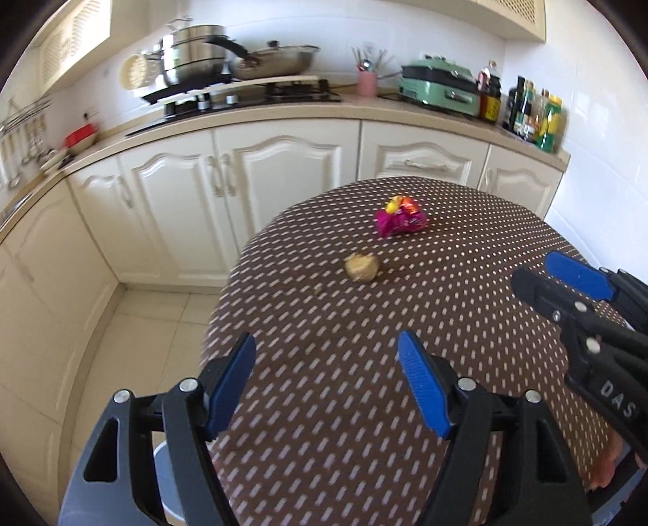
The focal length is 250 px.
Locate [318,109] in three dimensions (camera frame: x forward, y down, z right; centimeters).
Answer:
(53.3, -40.6, -1.8)

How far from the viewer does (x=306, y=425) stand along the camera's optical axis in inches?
5.22

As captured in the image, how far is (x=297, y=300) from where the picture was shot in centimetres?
20.5

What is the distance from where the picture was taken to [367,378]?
0.156 metres

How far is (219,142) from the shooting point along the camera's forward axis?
0.590 meters

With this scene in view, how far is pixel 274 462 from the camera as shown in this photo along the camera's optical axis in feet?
0.374

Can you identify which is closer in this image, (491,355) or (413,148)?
(491,355)

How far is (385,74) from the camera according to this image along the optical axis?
0.817 metres

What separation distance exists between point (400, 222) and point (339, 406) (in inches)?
7.70

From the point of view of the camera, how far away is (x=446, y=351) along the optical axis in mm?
170

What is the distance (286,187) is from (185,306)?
0.774m

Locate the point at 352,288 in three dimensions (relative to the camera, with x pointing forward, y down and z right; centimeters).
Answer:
(21.5, 1.5, 2.3)

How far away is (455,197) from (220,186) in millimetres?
650

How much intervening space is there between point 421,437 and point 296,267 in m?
0.176

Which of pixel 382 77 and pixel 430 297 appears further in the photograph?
pixel 382 77

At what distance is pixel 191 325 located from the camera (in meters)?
0.976

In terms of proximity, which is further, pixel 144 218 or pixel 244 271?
pixel 144 218

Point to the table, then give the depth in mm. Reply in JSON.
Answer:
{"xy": [364, 404], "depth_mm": 143}
